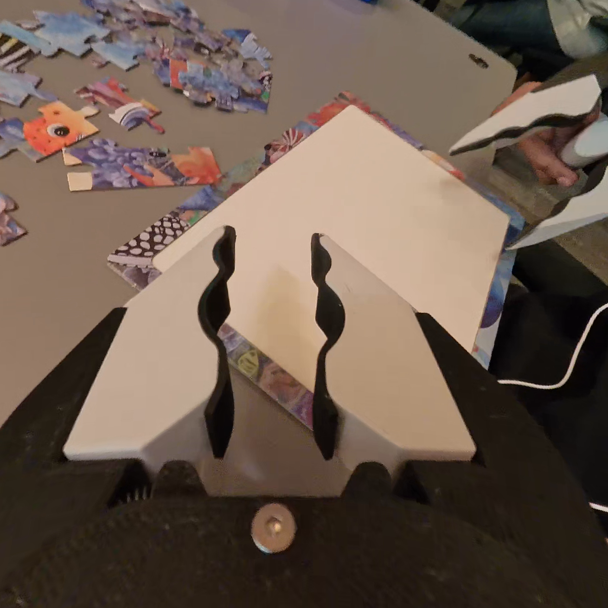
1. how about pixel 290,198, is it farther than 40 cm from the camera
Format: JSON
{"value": false}
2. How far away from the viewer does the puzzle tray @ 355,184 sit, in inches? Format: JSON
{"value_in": 11.6}
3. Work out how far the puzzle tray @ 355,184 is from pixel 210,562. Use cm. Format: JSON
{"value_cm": 28.3}
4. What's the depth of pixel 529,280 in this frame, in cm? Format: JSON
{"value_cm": 43.3}
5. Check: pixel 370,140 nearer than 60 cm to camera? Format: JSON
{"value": true}
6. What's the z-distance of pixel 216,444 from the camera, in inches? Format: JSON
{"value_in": 2.9}
